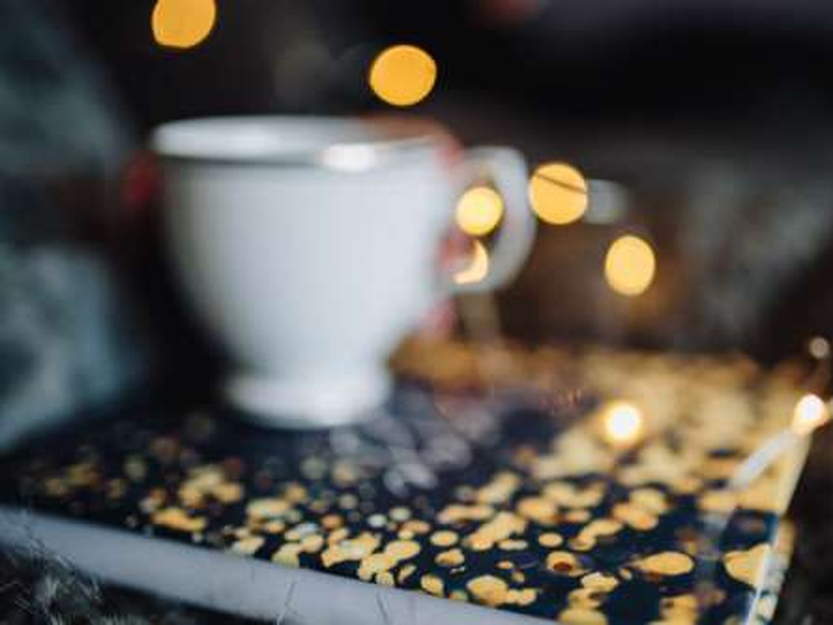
Order the mug rim located at column 294, row 141 and the white ceramic mug located at column 321, row 247 by distance to the camera: which is closest?
the white ceramic mug
Depth estimate for the mug handle located at column 511, row 219, please. Answer in millimetres. No need to be exact.
around 404 mm
How far into the scene is point column 747, row 320, counting from the camera in millimetres? No need to be exact.
around 435 mm
nearer the camera? point column 199, row 479 or point column 156, row 304
point column 199, row 479
i need the depth for point column 616, row 197
Answer in millimetres. No need to be exact.
around 441 mm
